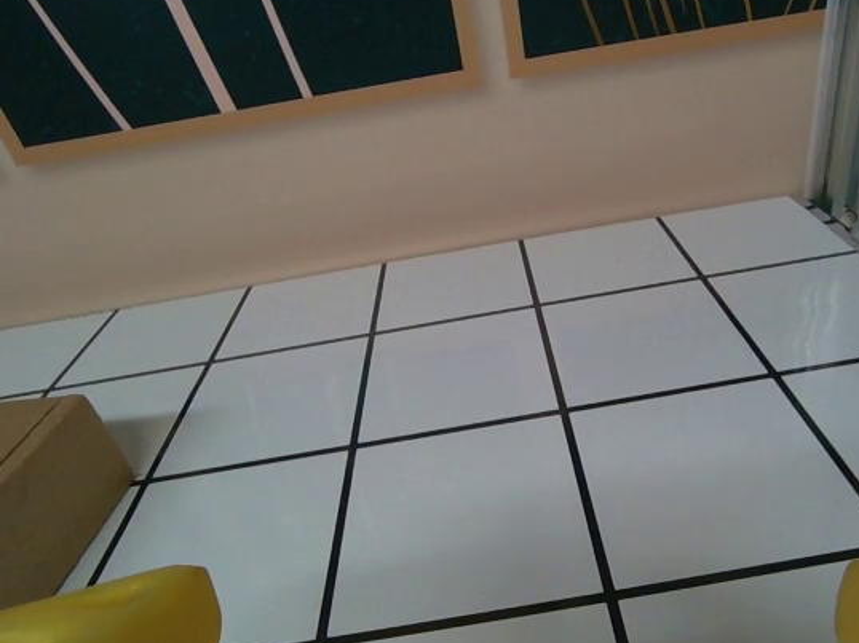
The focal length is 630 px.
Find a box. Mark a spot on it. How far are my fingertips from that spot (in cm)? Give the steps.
Where the fingertips would meet: at (524, 598), depth ≈ 9.3 cm
Box: at (66, 471), depth ≈ 25.7 cm
Forward = object depth - fingertip depth = 25.7 - 9.3 = 16.4 cm
Right of the fingertips ≈ -18.5 cm
Down from the fingertips ≈ 0.9 cm
Distance = √(forward² + right² + down²) = √(16.4² + (-18.5)² + 0.9²) = 24.7 cm
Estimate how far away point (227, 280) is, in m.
0.490
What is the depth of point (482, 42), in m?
0.420
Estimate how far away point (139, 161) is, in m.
0.441
